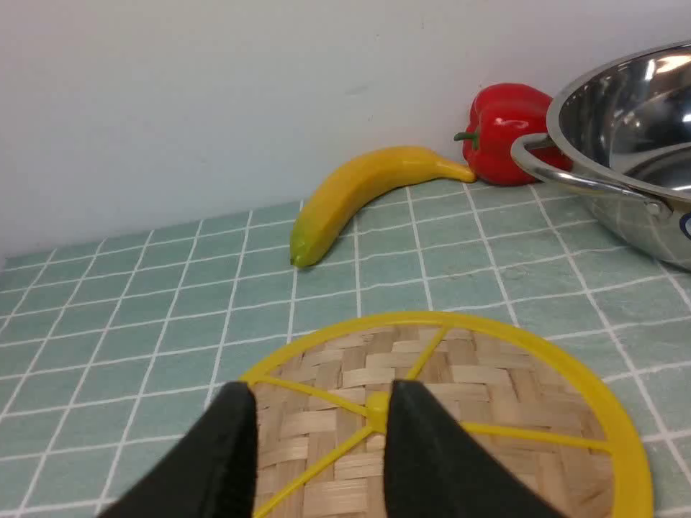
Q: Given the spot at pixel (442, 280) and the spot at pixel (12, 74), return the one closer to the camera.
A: the spot at pixel (442, 280)
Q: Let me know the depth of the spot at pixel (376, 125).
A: 0.558 meters
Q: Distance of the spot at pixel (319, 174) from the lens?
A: 0.581 meters
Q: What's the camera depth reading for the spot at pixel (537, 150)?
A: 0.451 meters
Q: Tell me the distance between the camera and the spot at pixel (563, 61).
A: 0.536 meters
